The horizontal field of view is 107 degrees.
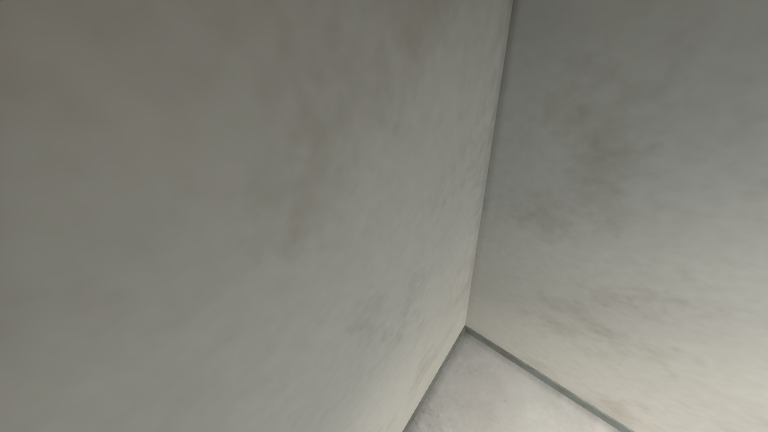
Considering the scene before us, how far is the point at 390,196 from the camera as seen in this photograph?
610 millimetres

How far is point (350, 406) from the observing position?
3.097 feet

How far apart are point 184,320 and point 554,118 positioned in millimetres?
973

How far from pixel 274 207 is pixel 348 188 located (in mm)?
141

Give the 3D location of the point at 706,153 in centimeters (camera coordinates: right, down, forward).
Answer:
(75.8, -14.7, 67.1)

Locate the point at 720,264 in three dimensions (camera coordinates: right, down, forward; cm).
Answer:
(96.6, 13.9, 82.1)

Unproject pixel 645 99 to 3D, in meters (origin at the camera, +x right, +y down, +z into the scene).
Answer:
(0.616, -0.275, 0.673)

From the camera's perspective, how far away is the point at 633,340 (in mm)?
1265

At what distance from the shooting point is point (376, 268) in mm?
693

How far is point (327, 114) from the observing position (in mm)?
391

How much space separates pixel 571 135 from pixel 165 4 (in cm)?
94.5

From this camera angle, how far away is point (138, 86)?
230mm

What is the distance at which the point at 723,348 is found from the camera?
100.5 centimetres

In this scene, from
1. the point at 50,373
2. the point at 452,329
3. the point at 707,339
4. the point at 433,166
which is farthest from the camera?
the point at 452,329

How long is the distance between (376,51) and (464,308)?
77.19 inches

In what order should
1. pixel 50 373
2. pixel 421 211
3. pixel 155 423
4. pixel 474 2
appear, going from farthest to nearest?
pixel 421 211 → pixel 474 2 → pixel 155 423 → pixel 50 373

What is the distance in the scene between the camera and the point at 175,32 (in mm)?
234

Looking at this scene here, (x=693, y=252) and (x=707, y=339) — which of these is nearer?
(x=693, y=252)

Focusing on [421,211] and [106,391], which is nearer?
[106,391]

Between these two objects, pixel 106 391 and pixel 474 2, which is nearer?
pixel 106 391

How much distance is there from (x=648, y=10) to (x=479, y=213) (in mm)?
825

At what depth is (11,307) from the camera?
0.730 ft

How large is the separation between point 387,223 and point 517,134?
592mm
